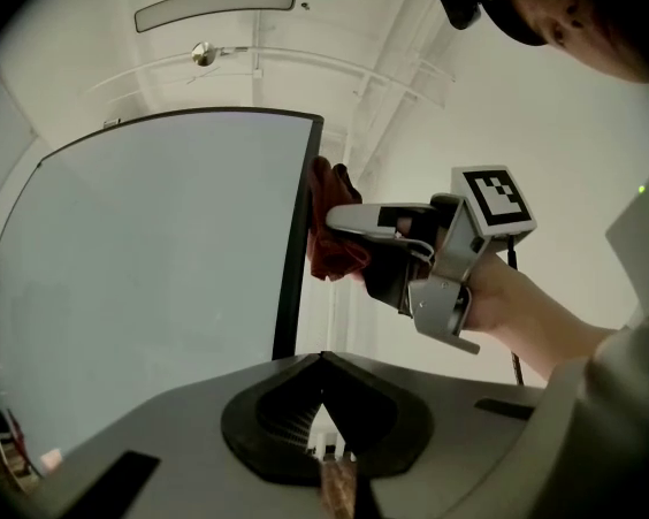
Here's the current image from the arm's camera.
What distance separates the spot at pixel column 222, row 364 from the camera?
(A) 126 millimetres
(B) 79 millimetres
A
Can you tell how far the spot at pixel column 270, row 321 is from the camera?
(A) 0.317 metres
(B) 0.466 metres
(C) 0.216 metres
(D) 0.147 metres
D
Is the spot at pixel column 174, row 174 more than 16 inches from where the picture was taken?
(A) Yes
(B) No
B
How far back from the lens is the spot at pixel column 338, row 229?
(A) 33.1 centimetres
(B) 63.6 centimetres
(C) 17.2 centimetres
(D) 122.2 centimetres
C
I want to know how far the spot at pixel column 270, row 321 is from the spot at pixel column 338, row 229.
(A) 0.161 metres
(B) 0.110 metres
B
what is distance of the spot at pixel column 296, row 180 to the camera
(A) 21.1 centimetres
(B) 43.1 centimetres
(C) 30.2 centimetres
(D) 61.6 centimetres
A
